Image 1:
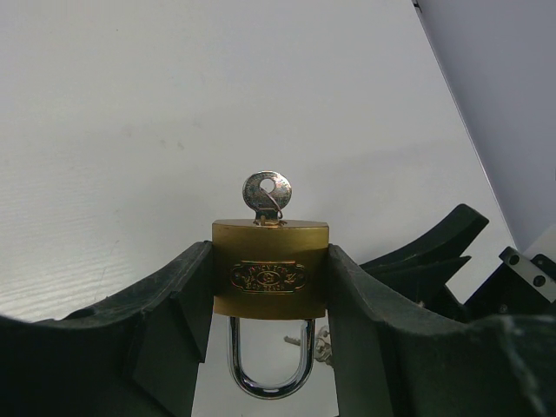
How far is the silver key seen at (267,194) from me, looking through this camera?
0.138 m from the camera.
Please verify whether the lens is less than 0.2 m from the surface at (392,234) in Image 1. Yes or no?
No
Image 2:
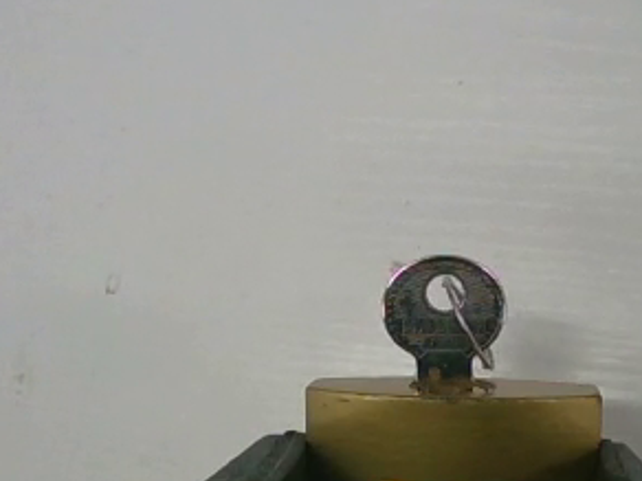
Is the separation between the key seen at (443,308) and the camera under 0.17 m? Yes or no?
Yes
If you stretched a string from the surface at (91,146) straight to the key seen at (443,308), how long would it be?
They're about 0.142 m apart.
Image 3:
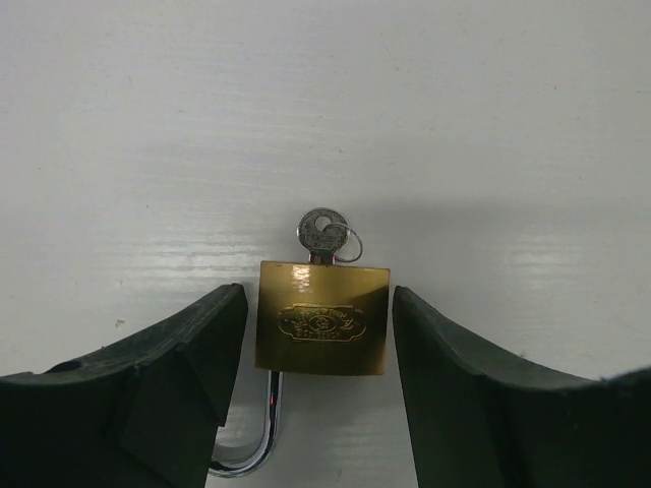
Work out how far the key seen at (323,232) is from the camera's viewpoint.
Looks like 0.153 m.
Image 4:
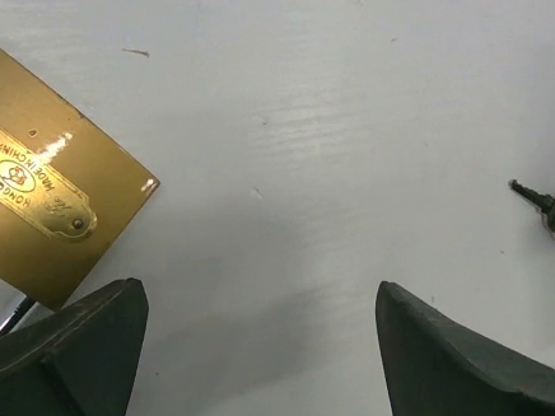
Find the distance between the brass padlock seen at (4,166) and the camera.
Maybe 0.136 m.
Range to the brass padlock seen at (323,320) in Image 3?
The brass padlock seen at (323,320) in Image 3 sits about 0.143 m away.
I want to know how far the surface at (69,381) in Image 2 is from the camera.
Estimated at 0.236 m.
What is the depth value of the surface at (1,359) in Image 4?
The camera is 0.084 m from the surface at (1,359) in Image 4.
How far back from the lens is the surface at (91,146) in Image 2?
I'd say 0.249 m.
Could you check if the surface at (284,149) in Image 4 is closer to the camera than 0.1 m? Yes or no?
No
